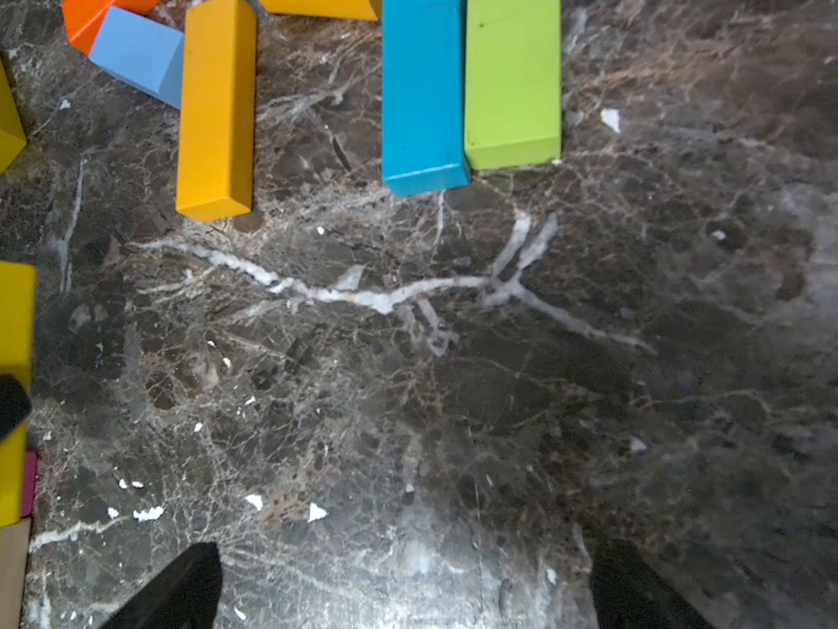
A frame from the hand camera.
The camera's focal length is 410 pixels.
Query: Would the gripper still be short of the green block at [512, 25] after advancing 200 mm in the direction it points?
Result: No.
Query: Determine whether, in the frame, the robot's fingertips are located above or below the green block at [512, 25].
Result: Below.
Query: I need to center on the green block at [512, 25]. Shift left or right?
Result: Right.
